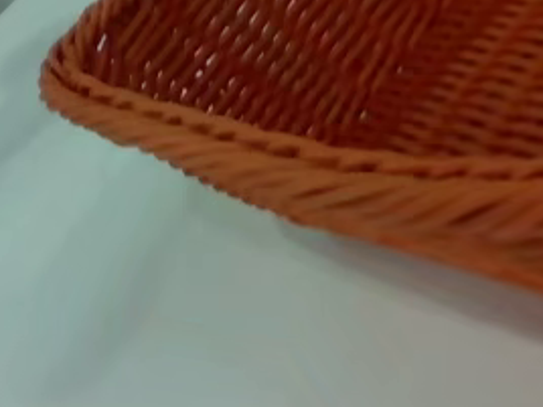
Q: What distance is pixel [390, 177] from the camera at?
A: ~229 millimetres
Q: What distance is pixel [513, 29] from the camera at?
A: ~383 millimetres
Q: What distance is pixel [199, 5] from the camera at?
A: ~393 millimetres
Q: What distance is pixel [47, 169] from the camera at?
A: ~575 millimetres
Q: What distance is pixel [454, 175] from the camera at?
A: ~224 millimetres
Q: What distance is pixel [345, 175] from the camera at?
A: ~242 millimetres
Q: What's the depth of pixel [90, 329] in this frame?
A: ~439 millimetres
